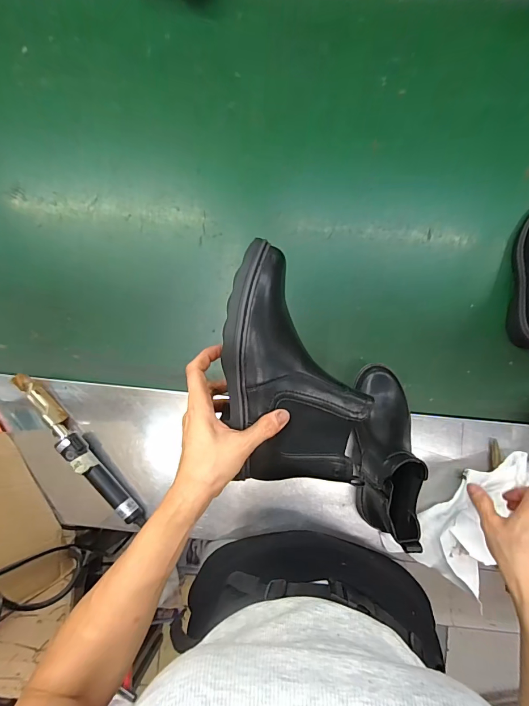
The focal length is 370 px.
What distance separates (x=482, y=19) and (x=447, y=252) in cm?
42.4

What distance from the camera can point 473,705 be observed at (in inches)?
7.30

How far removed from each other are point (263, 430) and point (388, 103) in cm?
66.7

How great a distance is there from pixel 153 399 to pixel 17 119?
566 millimetres

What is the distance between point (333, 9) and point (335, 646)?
97.7cm

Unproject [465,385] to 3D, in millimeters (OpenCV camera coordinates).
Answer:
(339, 62, 617)

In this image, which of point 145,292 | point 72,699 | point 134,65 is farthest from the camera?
point 134,65

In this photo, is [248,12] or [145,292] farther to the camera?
[248,12]

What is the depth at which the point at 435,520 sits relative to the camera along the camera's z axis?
51.7 cm

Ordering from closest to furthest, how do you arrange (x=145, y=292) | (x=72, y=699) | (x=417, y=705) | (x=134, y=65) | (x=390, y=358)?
(x=417, y=705)
(x=72, y=699)
(x=390, y=358)
(x=145, y=292)
(x=134, y=65)

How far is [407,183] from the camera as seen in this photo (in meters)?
0.693

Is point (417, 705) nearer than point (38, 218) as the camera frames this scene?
Yes

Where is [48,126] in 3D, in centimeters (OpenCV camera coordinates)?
(-38.3, -38.6, 75.0)

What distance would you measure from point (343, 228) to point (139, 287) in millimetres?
369

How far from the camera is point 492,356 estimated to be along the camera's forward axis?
2.063ft

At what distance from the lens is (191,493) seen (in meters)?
0.300

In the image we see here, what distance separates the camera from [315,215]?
0.688 m

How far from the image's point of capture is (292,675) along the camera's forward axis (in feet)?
0.639

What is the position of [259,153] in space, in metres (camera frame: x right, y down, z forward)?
(-0.007, -0.334, 0.721)

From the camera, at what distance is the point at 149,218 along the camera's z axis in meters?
0.701

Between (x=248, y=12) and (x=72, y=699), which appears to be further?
(x=248, y=12)

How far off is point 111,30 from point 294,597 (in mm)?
974

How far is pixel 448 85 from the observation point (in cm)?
73.4
